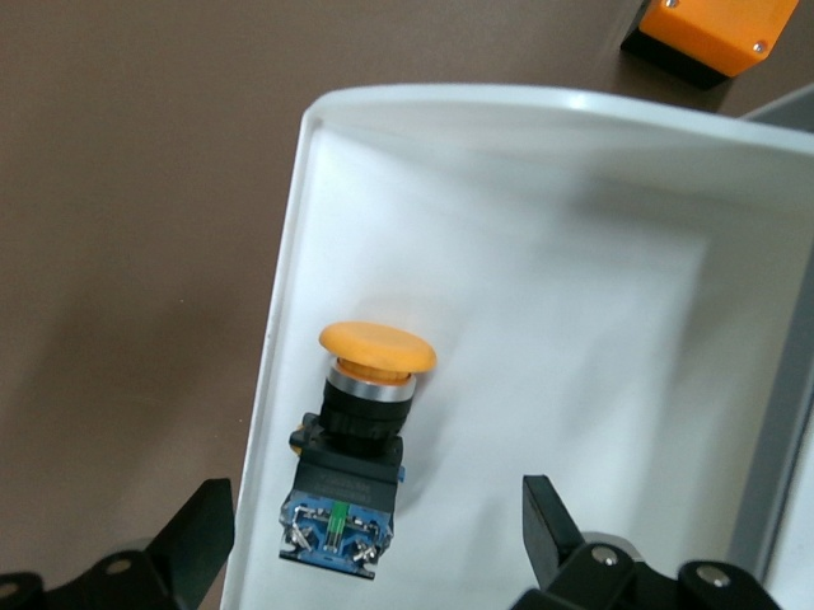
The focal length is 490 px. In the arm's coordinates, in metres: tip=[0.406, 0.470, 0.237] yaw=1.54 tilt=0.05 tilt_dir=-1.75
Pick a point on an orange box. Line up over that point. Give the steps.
Orange box: at (716, 32)
Spot straight below the gripper: (377, 486)
Offset right in the image ≈ 0.200 m
Offset up in the image ≈ 0.213 m
Image right, in the arm's axes = (cos(yaw), sin(yaw)) = (cos(1.54), sin(1.54)) = (0.031, 1.000)
Image up, in the arm's axes = (-sin(yaw), cos(yaw)) = (-1.000, 0.031)
Move = offset right * image right + offset up * image up = 0.200 * (0.031, 1.000) + 0.213 * (-1.000, 0.031) = (-0.207, 0.207) m
New position = tip + move = (0.406, 0.470) + (-0.207, 0.207) = (0.199, 0.677) m
Distance to move = sqrt((-0.207)^2 + 0.207^2) = 0.293 m
Lined up to begin with (within 0.02 m)? 0.293 >= 0.02, so no
